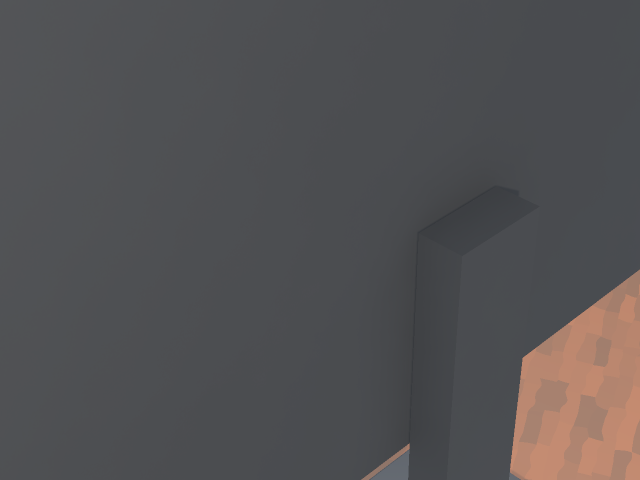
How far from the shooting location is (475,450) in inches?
22.78

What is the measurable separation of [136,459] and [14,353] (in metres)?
0.09

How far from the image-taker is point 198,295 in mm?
421

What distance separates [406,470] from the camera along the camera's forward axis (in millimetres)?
756

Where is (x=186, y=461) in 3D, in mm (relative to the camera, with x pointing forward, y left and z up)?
(456, 53, -88)

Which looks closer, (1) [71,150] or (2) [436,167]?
(1) [71,150]

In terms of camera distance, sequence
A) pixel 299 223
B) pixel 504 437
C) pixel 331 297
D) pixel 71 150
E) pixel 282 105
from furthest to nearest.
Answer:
pixel 504 437 → pixel 331 297 → pixel 299 223 → pixel 282 105 → pixel 71 150

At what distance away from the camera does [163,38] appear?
35.9 cm

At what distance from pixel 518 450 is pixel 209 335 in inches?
16.01

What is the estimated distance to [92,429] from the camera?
409mm

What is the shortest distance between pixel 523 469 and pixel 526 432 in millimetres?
36

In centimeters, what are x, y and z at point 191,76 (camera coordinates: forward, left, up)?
(37.4, 4.2, 5.3)

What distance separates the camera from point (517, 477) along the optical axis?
75.2cm

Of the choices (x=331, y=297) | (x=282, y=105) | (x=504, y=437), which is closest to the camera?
(x=282, y=105)

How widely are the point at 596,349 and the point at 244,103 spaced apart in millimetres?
545

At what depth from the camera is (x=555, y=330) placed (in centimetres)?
65.2

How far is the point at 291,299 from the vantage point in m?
0.46

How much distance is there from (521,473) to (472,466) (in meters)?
0.20

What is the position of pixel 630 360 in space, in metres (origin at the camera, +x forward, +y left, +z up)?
(0.859, -0.233, -0.090)

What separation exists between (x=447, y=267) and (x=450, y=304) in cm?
1.9

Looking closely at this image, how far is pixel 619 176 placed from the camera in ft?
2.07

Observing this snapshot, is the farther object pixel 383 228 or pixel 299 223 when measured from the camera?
pixel 383 228
